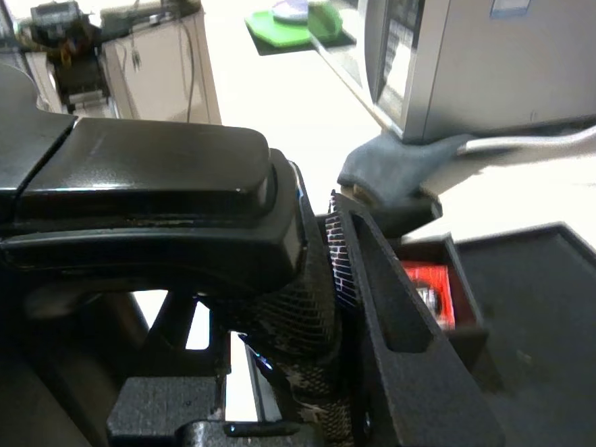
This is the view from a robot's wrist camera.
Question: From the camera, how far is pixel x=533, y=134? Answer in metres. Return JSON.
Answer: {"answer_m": 0.646}

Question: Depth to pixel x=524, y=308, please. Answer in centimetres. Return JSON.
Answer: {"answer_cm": 41.5}

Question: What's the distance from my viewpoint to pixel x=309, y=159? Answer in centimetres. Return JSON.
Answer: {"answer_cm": 61.2}

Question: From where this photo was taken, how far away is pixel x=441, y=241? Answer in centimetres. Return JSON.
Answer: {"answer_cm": 37.7}

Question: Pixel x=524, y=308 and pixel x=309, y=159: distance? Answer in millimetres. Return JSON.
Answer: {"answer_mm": 319}

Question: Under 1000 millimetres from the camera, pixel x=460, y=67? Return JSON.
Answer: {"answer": true}

